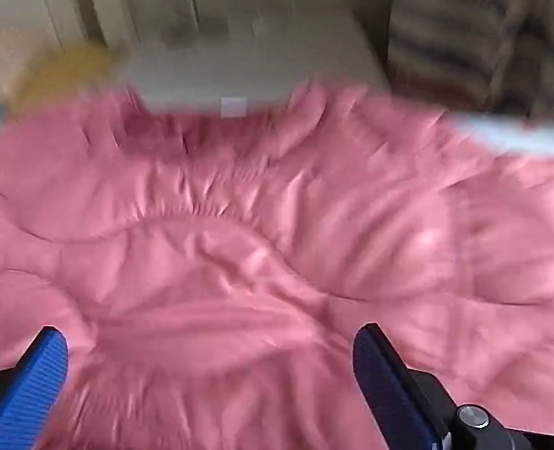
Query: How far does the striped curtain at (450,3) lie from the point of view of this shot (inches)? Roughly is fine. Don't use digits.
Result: twenty-two inches
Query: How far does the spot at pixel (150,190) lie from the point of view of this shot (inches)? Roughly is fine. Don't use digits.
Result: eleven inches
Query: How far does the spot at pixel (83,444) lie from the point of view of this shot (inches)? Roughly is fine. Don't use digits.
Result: six inches
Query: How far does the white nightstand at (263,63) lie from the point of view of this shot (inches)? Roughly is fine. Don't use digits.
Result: thirty inches
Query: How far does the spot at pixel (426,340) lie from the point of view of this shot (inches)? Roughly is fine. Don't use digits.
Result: seven inches
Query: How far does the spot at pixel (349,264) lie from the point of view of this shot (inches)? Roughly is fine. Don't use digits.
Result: nine inches
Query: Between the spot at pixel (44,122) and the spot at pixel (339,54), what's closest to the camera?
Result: the spot at pixel (44,122)
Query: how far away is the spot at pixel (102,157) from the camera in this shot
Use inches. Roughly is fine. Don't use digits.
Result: twelve inches
